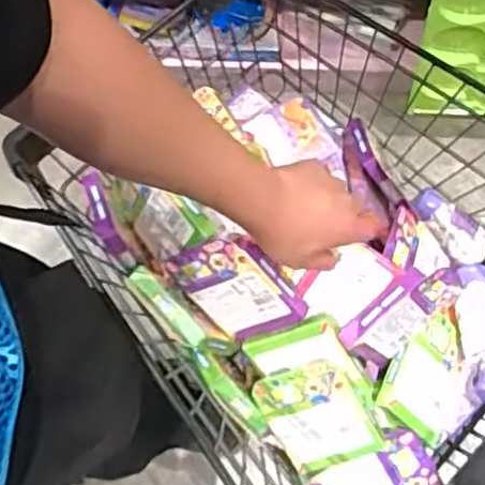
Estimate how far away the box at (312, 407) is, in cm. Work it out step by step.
Edge pixels: (288, 328), (340, 464)
True span ≈ 14.5 cm
Span in pixels = √((340 − 288)² + (464 − 328)²) = 146 px
Focal length ≈ 680 px
Distance from the camera = focal length × true span ÷ span in pixels = 680 × 14.5 ÷ 146 = 67.5 cm
